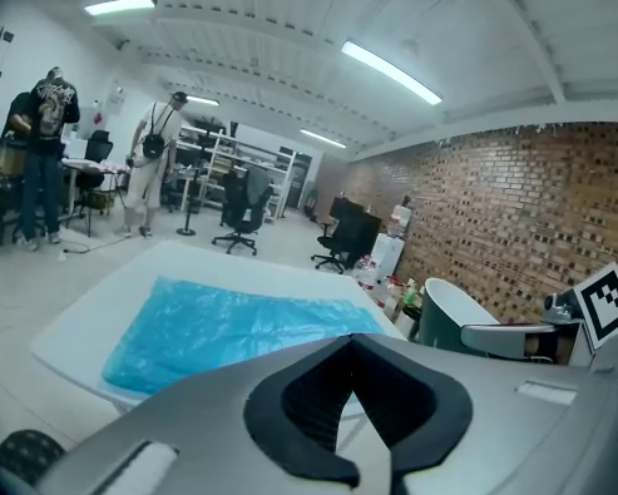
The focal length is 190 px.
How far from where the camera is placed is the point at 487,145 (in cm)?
127.7

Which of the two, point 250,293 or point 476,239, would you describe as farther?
point 476,239

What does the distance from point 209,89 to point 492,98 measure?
5.470m

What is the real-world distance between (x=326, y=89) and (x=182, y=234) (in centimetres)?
320.5

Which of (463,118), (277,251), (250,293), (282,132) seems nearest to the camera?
(250,293)

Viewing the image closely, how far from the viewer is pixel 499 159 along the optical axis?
3.765ft

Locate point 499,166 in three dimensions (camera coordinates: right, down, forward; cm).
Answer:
(180.9, -77.3, 115.2)

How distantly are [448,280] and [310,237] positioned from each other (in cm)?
317.9

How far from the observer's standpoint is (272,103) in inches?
143.29

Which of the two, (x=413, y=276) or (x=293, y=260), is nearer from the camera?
(x=413, y=276)

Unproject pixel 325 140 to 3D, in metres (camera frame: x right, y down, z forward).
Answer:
(0.368, -2.855, 4.578)

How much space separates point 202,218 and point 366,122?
3.742m

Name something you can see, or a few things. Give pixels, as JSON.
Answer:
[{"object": "bag", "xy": [228, 330]}]

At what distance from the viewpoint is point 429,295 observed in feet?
3.834

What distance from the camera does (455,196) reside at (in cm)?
167.4

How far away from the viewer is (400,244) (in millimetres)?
2325

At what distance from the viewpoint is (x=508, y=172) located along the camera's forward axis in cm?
106.8

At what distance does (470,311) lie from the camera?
1248 mm
